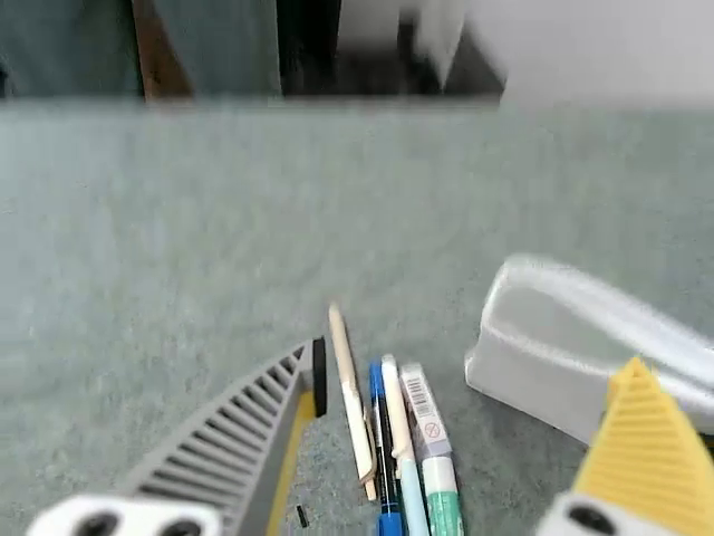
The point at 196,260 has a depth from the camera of 16 inches.
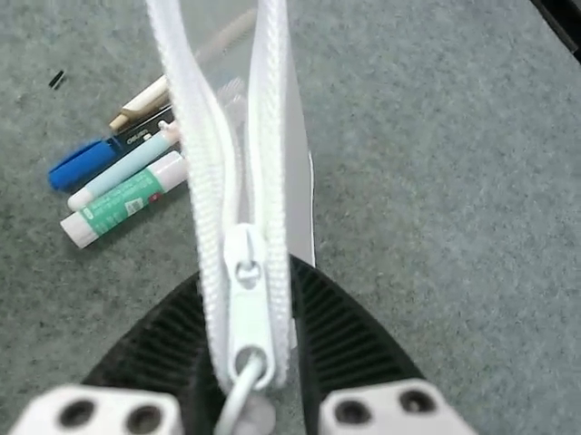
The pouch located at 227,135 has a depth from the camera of 4 inches.
